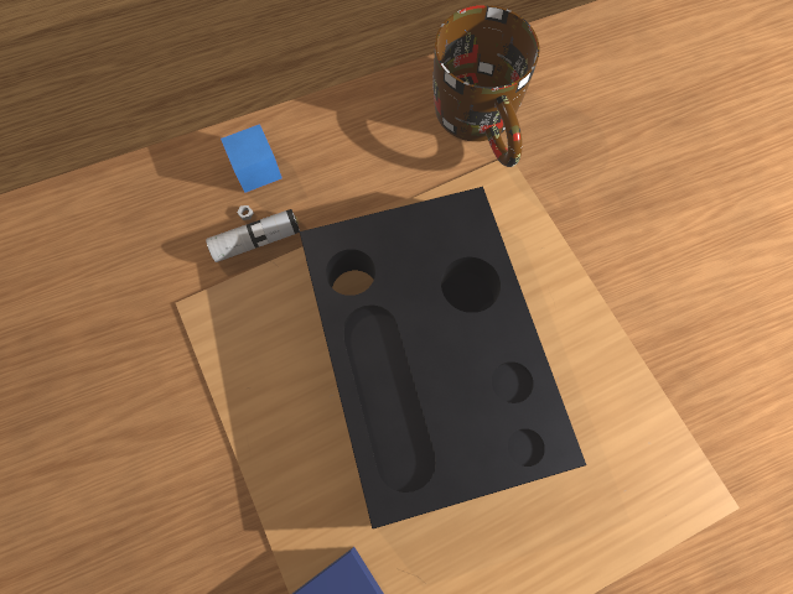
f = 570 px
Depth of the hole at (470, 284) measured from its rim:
29 mm
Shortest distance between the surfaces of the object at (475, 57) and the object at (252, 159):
129 mm
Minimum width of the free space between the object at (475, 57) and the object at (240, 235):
137 mm
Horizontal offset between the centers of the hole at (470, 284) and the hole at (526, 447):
107 mm
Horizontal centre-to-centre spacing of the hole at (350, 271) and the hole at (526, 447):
155 mm
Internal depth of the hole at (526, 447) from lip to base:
4 mm
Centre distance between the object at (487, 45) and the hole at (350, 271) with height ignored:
184 mm
